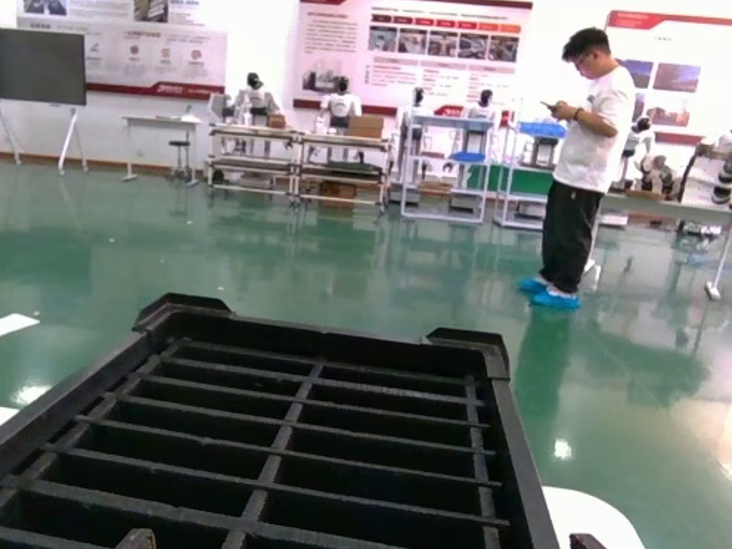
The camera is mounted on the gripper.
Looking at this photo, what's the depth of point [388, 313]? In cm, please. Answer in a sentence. Point [388, 313] has a depth from the camera of 330.2 centimetres.
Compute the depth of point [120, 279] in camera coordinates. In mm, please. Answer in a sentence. Point [120, 279] sits 3371 millimetres from the camera.
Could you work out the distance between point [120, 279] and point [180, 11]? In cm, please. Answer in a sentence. The segment joining point [120, 279] and point [180, 11] has a length of 411.5 centimetres.
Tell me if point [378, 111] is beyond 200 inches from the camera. Yes.
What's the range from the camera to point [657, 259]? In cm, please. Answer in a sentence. Point [657, 259] has a depth from the camera of 537.7 centimetres.
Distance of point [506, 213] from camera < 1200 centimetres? Yes.
